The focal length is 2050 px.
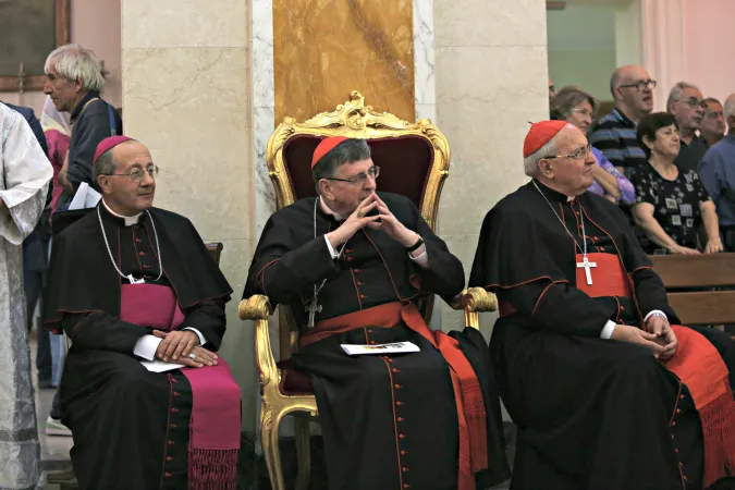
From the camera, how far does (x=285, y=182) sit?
909 cm

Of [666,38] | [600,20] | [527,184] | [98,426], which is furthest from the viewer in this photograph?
[600,20]

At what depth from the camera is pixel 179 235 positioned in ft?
28.1

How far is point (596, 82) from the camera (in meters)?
30.8

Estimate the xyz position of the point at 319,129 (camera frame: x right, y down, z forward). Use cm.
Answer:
(-22, -52, 923)

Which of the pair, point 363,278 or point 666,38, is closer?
point 363,278

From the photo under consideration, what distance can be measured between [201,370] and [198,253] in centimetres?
100

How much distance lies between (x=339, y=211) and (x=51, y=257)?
1.21m

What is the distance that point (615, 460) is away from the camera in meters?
7.39

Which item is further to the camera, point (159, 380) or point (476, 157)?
point (476, 157)

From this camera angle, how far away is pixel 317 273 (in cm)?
791

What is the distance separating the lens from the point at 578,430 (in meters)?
7.73

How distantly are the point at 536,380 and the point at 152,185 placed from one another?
1712 millimetres

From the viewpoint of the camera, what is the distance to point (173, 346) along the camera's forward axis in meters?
7.69

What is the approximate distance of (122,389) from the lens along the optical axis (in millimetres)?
7250

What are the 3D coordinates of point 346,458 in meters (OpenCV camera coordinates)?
(-0.07, 0.76, 7.30)

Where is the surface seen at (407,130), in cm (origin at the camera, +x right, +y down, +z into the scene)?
(18, -52, 934)

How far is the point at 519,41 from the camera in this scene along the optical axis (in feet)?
33.2

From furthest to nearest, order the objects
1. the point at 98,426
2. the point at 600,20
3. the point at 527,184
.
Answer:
the point at 600,20 > the point at 527,184 > the point at 98,426

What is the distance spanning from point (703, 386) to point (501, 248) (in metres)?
1.22

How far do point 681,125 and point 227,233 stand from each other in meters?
4.50

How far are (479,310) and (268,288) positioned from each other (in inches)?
34.1

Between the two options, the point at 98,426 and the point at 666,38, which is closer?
the point at 98,426
